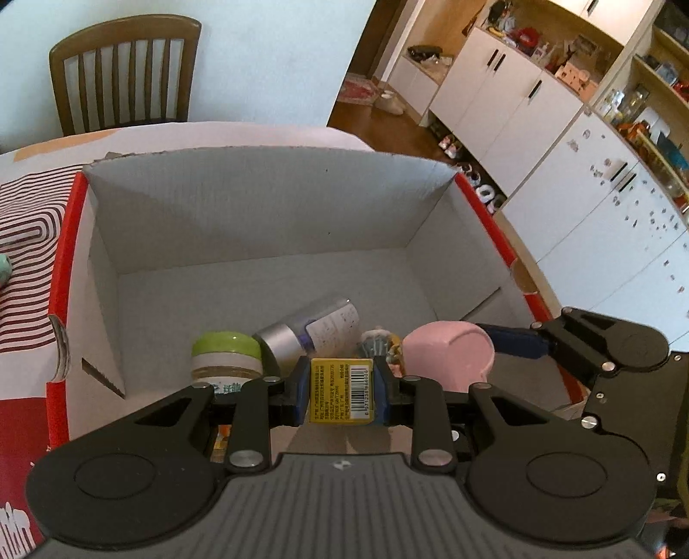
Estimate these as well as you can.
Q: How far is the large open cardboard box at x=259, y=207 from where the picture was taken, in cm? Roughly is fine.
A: 22
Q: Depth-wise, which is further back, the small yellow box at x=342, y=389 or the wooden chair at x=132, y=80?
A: wooden chair
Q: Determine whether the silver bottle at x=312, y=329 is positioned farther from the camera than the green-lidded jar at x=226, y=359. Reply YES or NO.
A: YES
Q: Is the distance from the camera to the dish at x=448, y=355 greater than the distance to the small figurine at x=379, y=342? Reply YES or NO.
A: NO
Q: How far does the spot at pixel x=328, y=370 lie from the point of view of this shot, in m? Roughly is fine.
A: 0.14
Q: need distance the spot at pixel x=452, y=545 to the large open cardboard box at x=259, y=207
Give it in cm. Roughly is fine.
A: 22
